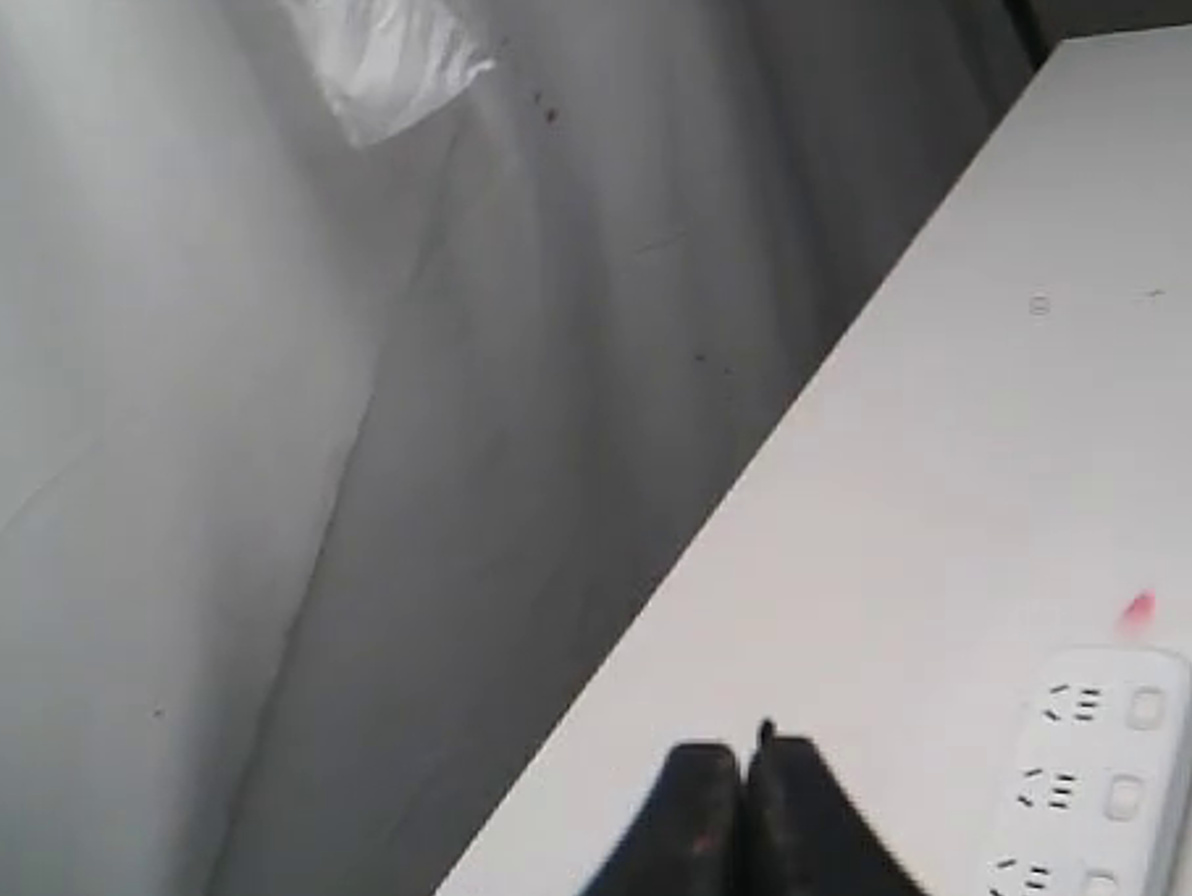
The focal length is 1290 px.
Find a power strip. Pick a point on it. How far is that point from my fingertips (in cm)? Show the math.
Where the fingertips would meet: at (748, 885), depth ≈ 12.0 cm
Power strip: at (1098, 836), depth ≈ 51.8 cm
Forward = object depth - fingertip depth = 51.8 - 12.0 = 39.8 cm
Right of the fingertips ≈ 14.5 cm
Down from the fingertips ≈ 8.6 cm
Straight-line distance = √(forward² + right² + down²) = √(39.8² + 14.5² + 8.6²) = 43.2 cm
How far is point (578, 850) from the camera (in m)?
0.698
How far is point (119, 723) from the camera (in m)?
0.876
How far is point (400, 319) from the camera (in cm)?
101.1
